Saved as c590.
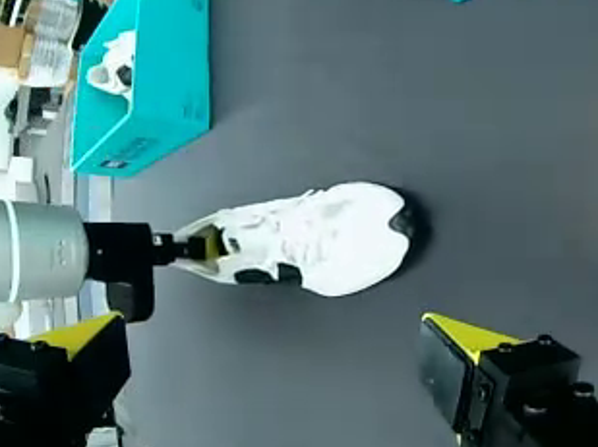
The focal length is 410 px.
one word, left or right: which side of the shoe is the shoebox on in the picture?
left
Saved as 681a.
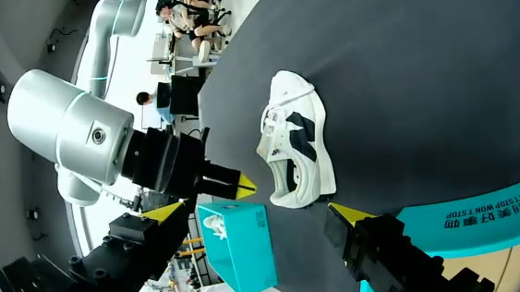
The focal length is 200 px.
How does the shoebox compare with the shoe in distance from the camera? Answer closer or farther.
farther
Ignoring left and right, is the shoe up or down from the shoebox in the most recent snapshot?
up
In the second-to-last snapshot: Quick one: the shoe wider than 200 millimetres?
no
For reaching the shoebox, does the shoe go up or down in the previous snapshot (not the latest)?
up
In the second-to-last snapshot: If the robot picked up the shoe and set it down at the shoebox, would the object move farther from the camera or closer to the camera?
farther
